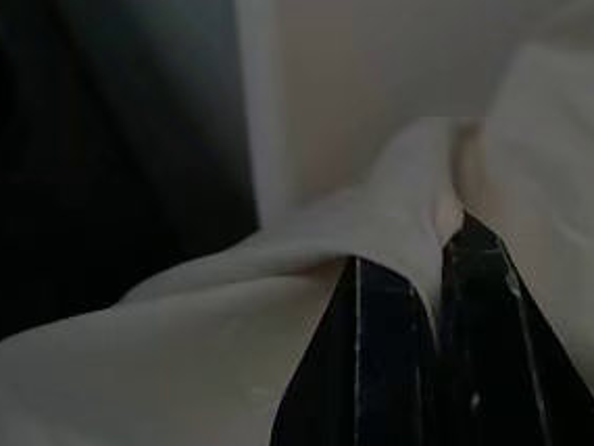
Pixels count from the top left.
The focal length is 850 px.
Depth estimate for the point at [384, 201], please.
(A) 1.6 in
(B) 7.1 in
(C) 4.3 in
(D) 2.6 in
C
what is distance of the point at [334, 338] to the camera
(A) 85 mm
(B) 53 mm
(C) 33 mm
A
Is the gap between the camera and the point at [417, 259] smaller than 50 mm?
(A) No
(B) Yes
A
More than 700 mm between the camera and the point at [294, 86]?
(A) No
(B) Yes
A
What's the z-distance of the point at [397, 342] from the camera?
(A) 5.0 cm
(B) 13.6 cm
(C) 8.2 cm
C
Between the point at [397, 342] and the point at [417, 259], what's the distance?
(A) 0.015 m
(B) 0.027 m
A
